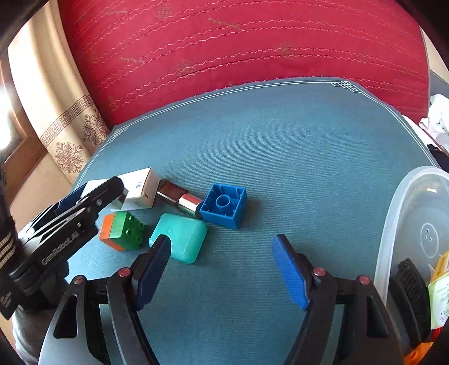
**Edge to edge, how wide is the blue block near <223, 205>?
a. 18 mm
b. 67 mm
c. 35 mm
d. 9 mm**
c

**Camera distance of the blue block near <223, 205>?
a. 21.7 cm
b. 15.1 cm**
b

